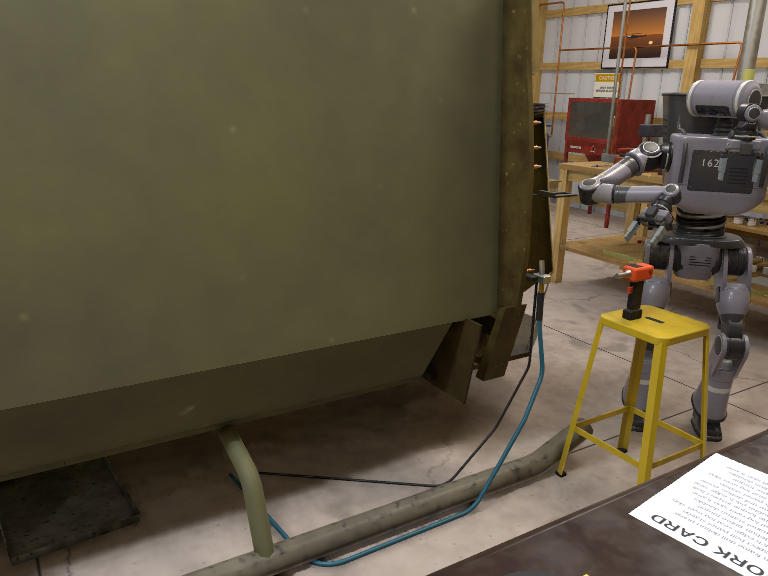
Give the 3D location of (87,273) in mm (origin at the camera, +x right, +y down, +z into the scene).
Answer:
(-732, -36, 1630)

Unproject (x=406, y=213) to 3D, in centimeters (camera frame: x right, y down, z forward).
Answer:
(7.1, -23.6, 209.4)

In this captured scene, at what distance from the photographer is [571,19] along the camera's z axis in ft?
26.579

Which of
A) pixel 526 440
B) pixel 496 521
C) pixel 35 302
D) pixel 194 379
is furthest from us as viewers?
pixel 526 440

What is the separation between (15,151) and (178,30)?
485 mm

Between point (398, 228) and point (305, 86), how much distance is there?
520mm

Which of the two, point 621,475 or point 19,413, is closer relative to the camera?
point 19,413

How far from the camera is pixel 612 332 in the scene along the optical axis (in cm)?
402.7

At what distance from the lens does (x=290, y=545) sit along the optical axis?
76.91 inches

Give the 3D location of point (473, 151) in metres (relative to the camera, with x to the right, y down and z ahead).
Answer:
(0.297, -0.453, 2.190)

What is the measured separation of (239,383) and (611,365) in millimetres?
2281

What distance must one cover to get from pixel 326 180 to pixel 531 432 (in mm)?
1510

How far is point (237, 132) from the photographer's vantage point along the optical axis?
5.789 ft

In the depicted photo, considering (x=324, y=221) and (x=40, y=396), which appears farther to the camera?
(x=324, y=221)

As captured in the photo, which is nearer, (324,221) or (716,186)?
(324,221)

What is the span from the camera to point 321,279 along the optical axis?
1976mm

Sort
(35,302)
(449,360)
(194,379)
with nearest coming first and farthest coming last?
(35,302) < (194,379) < (449,360)

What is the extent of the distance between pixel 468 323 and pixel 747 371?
206.7 cm

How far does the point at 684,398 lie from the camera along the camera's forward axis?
3170 millimetres

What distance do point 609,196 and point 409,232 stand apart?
82.0 centimetres

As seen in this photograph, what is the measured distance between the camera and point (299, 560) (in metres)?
1.948

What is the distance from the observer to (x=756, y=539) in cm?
72.4

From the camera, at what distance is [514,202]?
87.76 inches
